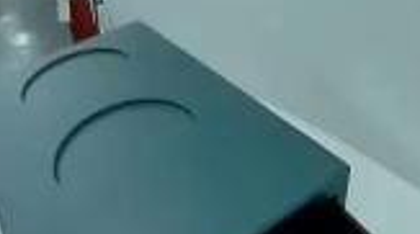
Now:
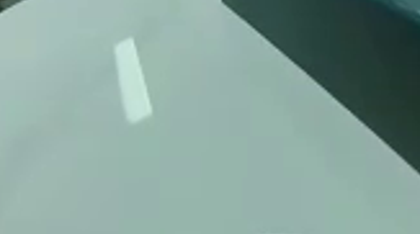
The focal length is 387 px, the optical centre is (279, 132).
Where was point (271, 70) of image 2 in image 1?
out of view
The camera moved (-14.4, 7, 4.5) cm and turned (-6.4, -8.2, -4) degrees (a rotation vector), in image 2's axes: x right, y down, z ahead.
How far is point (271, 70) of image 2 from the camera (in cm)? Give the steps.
In image 1: out of view, so can't triangulate
Depth by eye ~ 22.0 cm
